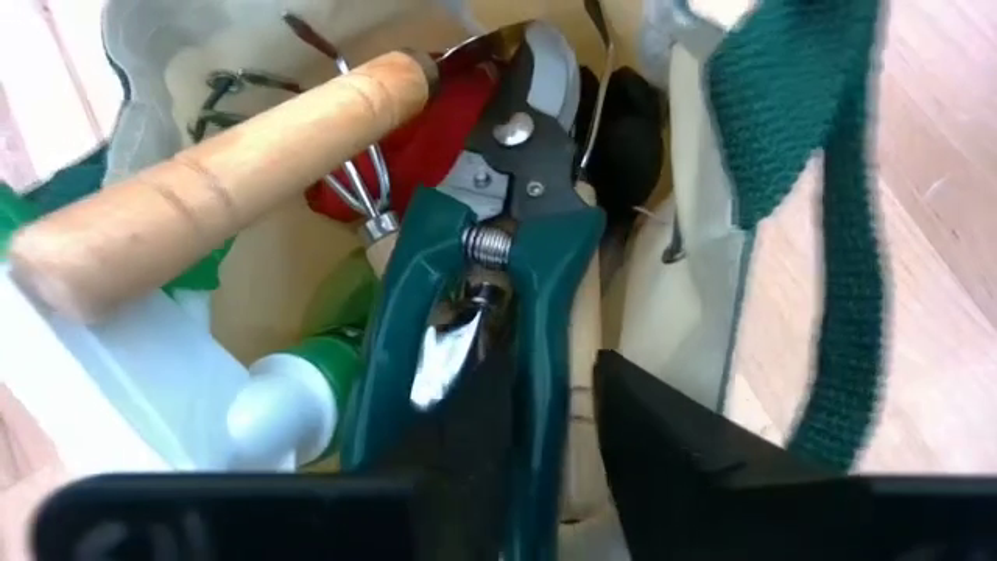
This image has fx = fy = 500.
**Question:** If we only count the gripper's forward direction, how far is the dark pruning shears seen at (542, 281) from the fingertips?
**Answer:** 0.7 centimetres

**Question:** Find the left/right offset of the dark pruning shears seen at (542, 281) relative to the tips of the gripper.
**Answer:** 0.1 centimetres to the left

**Question:** In the wrist camera image, does the gripper need to move up or down to point straight at the dark pruning shears seen at (542, 281)?
**Answer:** Up

